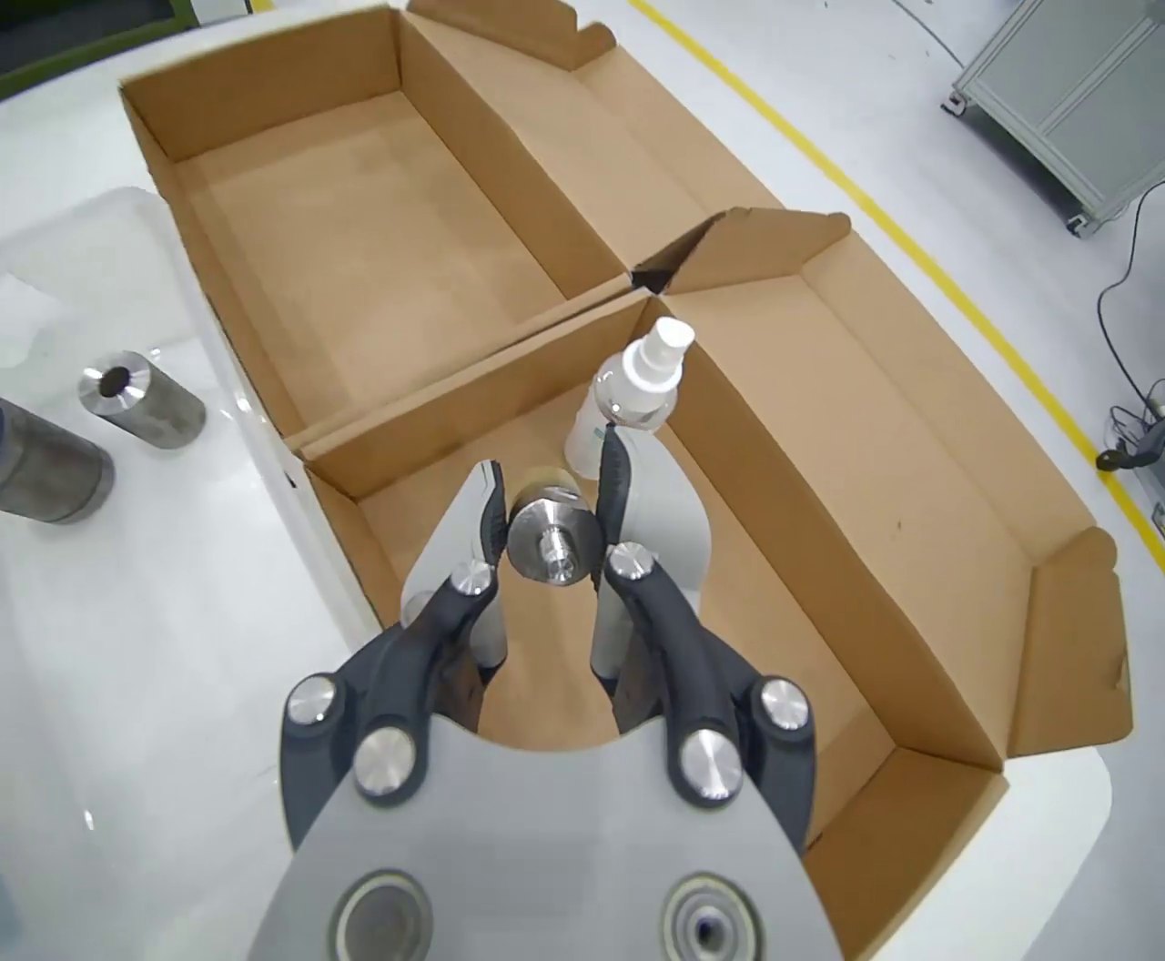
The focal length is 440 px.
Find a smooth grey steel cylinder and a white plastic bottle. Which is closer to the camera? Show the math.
Smooth grey steel cylinder: at (123, 389), depth ≈ 22.0 cm
White plastic bottle: at (633, 389), depth ≈ 18.4 cm
Depths: 18.4 < 22.0
Closer to the camera: white plastic bottle
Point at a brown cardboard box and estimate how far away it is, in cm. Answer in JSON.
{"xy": [904, 559], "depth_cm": 23.6}
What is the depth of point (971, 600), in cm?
24.9
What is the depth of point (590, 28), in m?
0.426
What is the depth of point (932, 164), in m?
1.708
